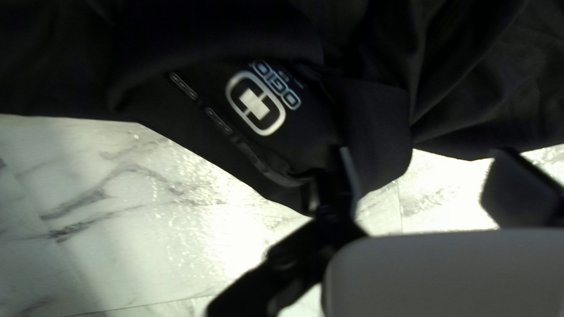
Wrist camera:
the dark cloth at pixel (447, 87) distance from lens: 7.2 inches.
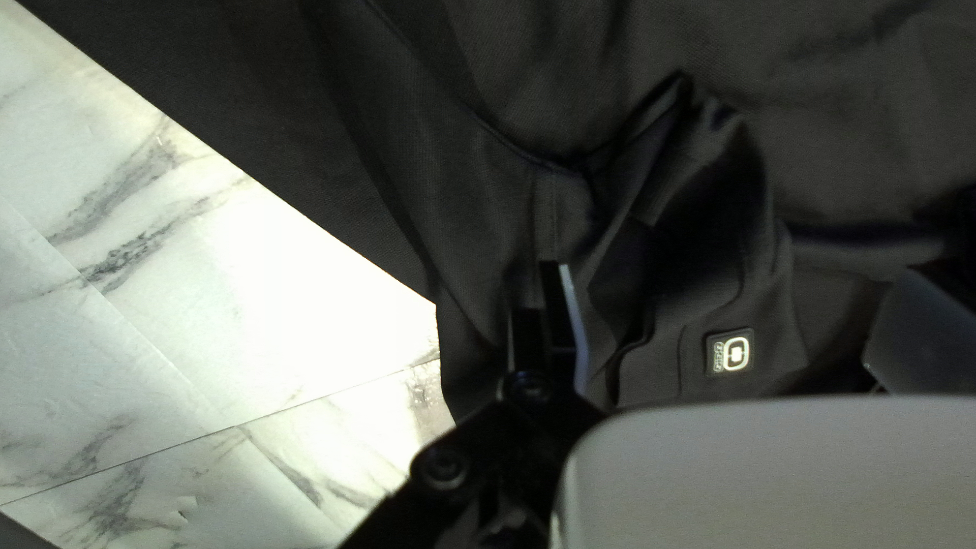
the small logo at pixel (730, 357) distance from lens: 9.7 inches.
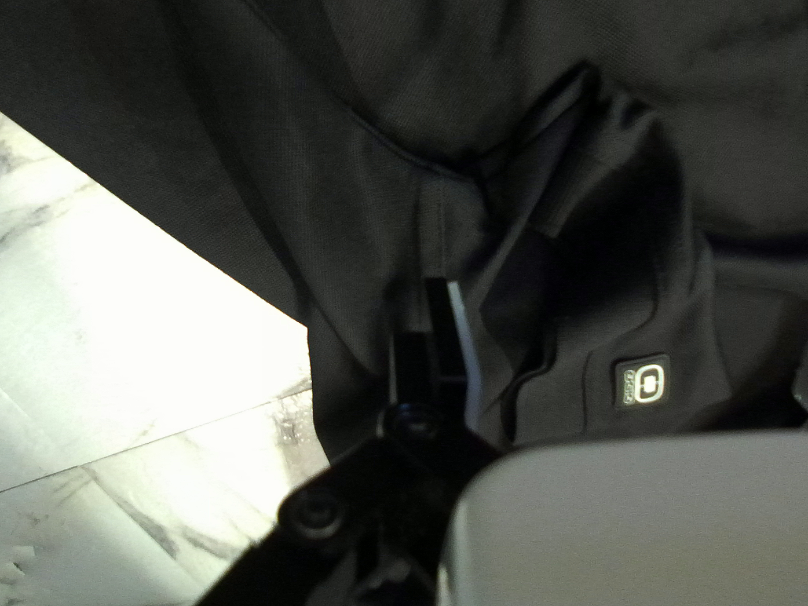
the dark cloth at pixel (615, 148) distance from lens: 7.5 inches.
